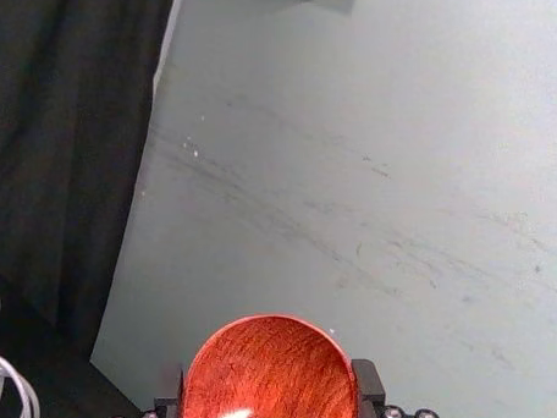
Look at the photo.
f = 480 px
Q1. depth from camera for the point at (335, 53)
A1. 25.6 in.

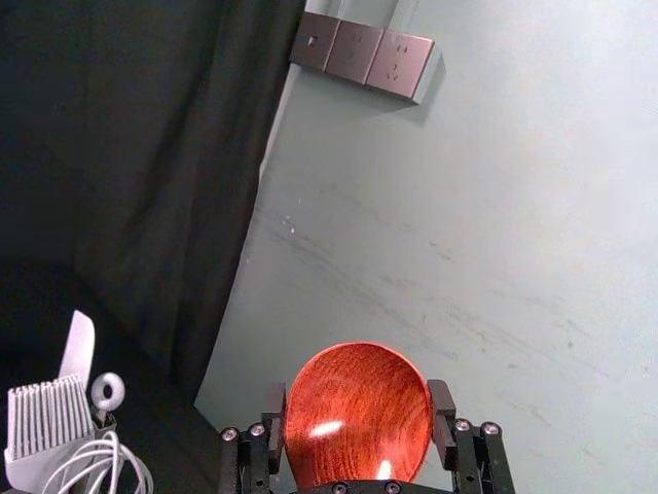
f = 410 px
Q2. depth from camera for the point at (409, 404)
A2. 6.3 in.

